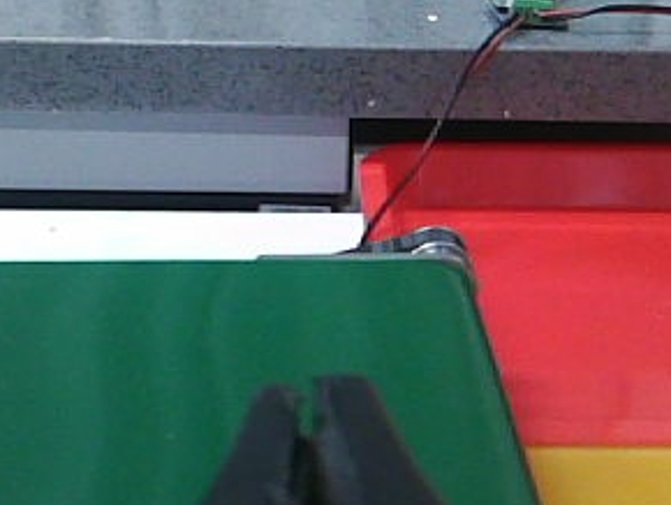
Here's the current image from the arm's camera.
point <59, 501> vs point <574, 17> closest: point <59, 501>
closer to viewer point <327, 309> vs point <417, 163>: point <327, 309>
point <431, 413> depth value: 334 millimeters
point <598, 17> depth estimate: 603 millimeters
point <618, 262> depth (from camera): 556 millimeters
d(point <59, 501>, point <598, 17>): 416 millimeters
